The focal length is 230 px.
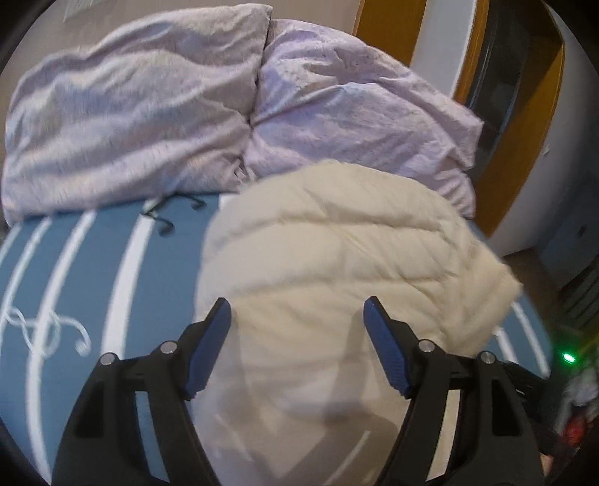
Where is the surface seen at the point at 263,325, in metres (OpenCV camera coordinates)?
(-0.018, 0.041, 0.114)

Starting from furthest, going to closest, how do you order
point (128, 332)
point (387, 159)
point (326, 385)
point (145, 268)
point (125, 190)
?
point (387, 159)
point (125, 190)
point (145, 268)
point (128, 332)
point (326, 385)

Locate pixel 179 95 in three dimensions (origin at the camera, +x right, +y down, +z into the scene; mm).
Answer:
(-172, -220, 251)

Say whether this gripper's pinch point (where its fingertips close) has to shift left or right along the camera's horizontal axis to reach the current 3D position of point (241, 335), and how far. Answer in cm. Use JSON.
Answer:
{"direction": "left", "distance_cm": 3.0}

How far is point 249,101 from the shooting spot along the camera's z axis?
1.089 feet

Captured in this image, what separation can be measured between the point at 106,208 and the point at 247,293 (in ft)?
1.17

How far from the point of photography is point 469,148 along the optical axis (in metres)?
0.43

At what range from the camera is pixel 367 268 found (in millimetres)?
132

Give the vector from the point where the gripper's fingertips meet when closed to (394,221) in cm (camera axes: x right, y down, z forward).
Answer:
(6.6, -5.2, 1.9)

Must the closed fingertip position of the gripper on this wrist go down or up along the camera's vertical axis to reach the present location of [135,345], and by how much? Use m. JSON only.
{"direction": "down", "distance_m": 0.065}

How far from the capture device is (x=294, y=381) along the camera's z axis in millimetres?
104

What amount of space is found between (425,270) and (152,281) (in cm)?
27.4

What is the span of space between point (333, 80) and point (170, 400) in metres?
0.40

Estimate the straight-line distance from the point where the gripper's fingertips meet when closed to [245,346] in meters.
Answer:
0.04

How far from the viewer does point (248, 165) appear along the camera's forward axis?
1.190 ft

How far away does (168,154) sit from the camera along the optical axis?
29.1 cm

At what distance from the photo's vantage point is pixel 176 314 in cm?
21.2

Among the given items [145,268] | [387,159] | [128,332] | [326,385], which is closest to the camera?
[326,385]

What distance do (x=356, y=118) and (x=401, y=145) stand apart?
96mm

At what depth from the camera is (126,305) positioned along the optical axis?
7.88 inches

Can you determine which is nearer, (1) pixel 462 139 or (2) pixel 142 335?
(2) pixel 142 335

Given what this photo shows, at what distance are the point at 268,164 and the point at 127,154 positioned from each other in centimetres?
24.0

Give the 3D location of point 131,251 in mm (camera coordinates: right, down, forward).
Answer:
(-223, 7, 252)

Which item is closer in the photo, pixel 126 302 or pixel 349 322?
pixel 349 322

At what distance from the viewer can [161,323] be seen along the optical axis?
7.89 inches

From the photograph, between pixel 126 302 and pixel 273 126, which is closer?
pixel 126 302

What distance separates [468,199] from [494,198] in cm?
87.5
